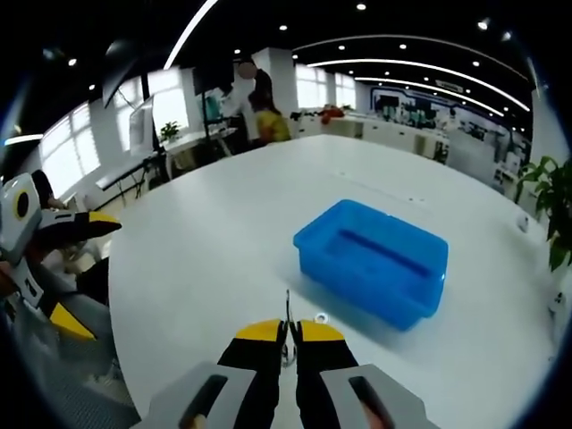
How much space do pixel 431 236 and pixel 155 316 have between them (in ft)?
1.204

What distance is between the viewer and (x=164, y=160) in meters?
0.689

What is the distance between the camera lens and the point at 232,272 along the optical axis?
241 mm

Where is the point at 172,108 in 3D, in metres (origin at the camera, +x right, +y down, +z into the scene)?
(-2.537, -2.619, 2.923)

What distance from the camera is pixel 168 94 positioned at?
2.679 metres

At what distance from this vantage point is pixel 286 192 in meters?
0.417

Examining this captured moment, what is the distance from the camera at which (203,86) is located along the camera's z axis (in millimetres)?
1232

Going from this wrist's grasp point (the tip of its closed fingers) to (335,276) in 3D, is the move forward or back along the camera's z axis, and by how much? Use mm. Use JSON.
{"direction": "forward", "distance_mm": 65}

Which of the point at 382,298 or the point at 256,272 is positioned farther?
the point at 256,272

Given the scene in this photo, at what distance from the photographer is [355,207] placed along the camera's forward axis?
0.258m

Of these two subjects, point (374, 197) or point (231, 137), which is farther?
point (231, 137)

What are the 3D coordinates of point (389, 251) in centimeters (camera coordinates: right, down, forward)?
(14.3, 3.3, 24.0)

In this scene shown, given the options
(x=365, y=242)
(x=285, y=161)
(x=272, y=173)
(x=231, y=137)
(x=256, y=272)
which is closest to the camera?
(x=256, y=272)

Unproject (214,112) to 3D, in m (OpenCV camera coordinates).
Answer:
(-0.666, -1.044, 1.368)

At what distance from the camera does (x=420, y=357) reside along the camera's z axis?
0.123 meters

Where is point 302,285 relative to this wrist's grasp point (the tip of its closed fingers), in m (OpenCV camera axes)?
(0.013, 0.006, 0.094)

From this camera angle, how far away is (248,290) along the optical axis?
8.51 inches

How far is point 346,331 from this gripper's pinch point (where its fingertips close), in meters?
0.081

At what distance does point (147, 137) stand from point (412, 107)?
18.495ft

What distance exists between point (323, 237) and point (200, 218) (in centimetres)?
25.1

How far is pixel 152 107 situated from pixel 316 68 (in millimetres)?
5726

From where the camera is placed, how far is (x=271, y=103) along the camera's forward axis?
163.6cm

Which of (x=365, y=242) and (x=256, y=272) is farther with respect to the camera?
(x=365, y=242)

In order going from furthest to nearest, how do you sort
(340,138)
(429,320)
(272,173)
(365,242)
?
(340,138) > (272,173) > (365,242) > (429,320)

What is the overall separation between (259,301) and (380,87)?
643.0 cm

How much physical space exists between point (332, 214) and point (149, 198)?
562mm

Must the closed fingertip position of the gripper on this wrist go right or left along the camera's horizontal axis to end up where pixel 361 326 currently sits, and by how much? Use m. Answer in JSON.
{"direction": "right", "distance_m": 0.072}
